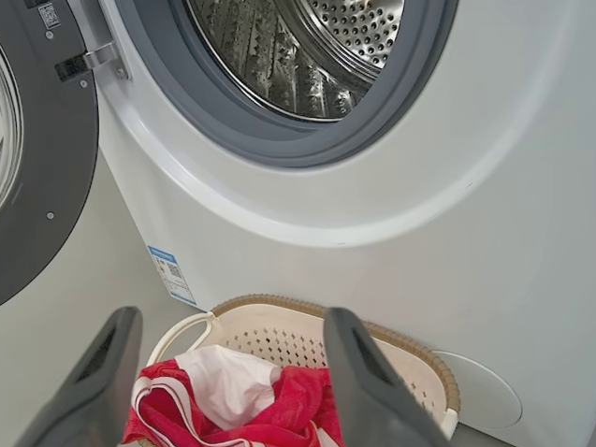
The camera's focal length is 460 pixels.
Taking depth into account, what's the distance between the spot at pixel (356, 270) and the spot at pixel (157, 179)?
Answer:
28.9 centimeters
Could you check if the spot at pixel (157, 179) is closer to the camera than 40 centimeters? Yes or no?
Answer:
no
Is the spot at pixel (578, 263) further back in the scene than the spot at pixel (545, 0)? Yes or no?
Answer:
yes
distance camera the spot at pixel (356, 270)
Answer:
47.9 centimeters
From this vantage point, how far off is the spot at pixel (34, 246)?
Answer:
50.5 centimeters
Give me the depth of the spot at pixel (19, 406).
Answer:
66.1 centimeters
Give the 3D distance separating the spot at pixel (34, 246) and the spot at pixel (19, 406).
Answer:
34.0 centimeters
